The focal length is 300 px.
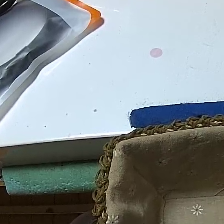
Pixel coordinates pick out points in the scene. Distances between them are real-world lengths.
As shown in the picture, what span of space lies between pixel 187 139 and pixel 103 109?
0.079m

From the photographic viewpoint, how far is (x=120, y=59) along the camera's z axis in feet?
0.829

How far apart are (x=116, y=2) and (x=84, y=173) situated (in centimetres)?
16.4

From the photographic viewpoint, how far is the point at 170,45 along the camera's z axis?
0.249 metres

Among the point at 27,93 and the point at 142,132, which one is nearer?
the point at 142,132

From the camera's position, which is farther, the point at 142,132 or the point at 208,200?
the point at 208,200

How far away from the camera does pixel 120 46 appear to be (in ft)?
0.851

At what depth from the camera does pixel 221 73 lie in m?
0.227

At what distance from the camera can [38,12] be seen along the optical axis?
11.02 inches

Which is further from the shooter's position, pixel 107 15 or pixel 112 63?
pixel 107 15

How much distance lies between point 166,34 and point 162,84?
5.2cm

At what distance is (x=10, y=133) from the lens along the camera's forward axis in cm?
24.4

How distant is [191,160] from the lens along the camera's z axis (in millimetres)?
193

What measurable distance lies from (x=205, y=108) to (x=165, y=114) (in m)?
0.030

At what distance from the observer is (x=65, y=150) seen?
0.791 ft

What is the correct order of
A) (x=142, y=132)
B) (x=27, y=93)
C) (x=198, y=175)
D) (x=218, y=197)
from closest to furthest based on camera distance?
(x=142, y=132) → (x=198, y=175) → (x=218, y=197) → (x=27, y=93)

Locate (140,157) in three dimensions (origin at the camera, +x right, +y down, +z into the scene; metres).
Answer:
(0.018, 0.028, 0.188)

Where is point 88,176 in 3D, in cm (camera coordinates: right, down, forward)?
(-2.0, 5.4, 25.4)

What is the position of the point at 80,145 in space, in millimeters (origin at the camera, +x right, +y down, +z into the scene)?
(-24, 26, 235)

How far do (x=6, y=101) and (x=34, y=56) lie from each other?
4.5 centimetres

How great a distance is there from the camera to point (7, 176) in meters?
0.276

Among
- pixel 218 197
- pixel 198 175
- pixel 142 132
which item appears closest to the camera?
pixel 142 132
